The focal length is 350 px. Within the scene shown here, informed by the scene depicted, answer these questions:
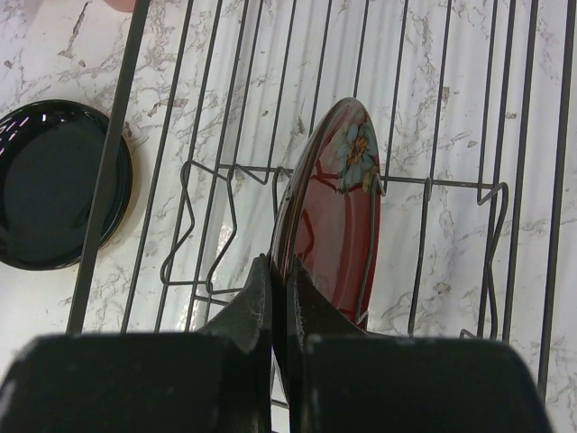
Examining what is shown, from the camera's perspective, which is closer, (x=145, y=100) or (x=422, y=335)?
(x=422, y=335)

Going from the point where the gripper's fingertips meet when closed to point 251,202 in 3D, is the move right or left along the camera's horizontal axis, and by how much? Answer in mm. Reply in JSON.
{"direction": "left", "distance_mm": 28}

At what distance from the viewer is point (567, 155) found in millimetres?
281

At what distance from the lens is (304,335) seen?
73 millimetres

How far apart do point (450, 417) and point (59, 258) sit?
0.334 m

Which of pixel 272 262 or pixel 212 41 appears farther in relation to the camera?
pixel 212 41

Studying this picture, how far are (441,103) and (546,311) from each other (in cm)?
18.5

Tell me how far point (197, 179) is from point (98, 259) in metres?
0.114

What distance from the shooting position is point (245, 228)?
30.2 cm

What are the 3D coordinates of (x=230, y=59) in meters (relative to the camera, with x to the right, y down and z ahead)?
(-0.052, -0.146, 0.323)

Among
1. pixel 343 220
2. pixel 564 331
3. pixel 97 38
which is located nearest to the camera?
pixel 343 220

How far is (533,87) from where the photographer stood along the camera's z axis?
0.290 meters

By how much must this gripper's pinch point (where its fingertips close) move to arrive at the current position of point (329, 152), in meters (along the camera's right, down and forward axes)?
(0.022, -0.052, 0.021)

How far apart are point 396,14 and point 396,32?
0.055 feet

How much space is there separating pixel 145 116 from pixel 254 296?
28.0 centimetres

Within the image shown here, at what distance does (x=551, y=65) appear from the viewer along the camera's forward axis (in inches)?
11.45

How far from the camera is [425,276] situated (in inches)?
11.07

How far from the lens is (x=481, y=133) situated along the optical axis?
29.0 centimetres

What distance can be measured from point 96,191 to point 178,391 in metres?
0.308

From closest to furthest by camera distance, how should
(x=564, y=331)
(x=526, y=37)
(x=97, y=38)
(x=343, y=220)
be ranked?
(x=343, y=220), (x=564, y=331), (x=526, y=37), (x=97, y=38)

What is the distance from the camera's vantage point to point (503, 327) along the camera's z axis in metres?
0.270

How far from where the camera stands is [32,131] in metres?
0.314

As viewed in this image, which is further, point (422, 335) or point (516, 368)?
point (422, 335)

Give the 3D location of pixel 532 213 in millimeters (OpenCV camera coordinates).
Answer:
(196, -3, 278)

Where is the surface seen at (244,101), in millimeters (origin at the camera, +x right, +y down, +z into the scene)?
(-38, -104, 316)

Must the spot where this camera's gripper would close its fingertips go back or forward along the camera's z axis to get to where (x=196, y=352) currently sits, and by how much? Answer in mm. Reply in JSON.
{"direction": "back", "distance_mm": 115}

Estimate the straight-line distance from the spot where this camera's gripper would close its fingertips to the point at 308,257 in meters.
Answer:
0.024
